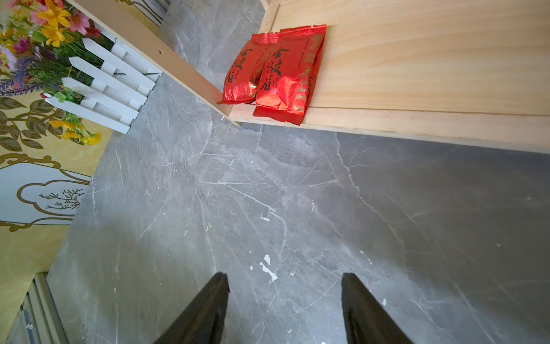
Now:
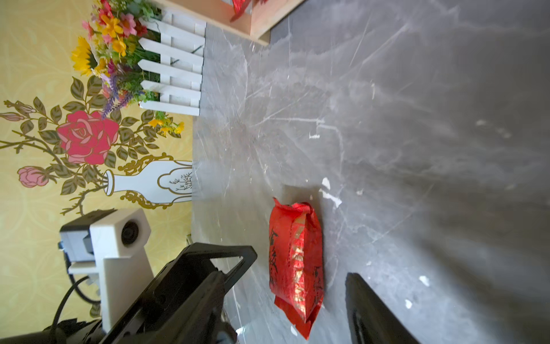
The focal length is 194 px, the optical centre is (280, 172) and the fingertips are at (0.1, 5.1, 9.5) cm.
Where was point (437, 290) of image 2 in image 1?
out of view
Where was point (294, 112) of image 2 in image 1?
[251, 191]
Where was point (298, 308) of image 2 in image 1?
out of view
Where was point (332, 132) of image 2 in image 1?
[280, 222]
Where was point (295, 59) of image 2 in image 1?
[261, 152]
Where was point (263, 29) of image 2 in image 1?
[241, 119]
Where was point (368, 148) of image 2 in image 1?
[303, 243]
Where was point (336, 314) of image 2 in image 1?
out of view
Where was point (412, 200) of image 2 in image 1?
[325, 288]
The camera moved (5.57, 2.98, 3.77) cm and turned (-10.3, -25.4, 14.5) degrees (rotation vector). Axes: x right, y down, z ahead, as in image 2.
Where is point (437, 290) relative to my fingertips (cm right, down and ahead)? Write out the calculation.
Match in image 1: out of view, so can't triangulate
Estimated depth ≈ 9.9 cm
Right of the camera ≈ 8.1 cm
Down from the camera ≈ 5.6 cm
From the fingertips = (right, down, depth) - fingertips = (8.1, 5.6, 9.9) - (0.1, 5.1, 9.5) = (8.0, 0.5, 0.4) cm
Is that point where the fingertips would close? no
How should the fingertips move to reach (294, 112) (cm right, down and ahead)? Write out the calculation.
Match in image 1: (251, 191)
Lens distortion: small
Corrected for the turn = (251, 191) rotated by (10.3, 25.4, -14.5) degrees = (340, 151)
Shift in x = 340 - 294 = 46 px
Pixels from centre = 340 - 280 = 60 px
Depth = (focal length · move right - pixels from centre · move ahead) / shift = (194 · 5.57 - 60 · 3.77) / 46 = (1080.58 - 226.2) / 46 = 854.38 / 46 = 18.6 cm
Right of the camera ≈ 1.3 cm
Down from the camera ≈ -5.4 cm
From the fingertips = (right, down, depth) - fingertips = (1.3, -5.4, 18.6) - (0.1, 5.1, 9.5) = (1.2, -10.5, 9.1) cm
Is that point where the fingertips would close? no
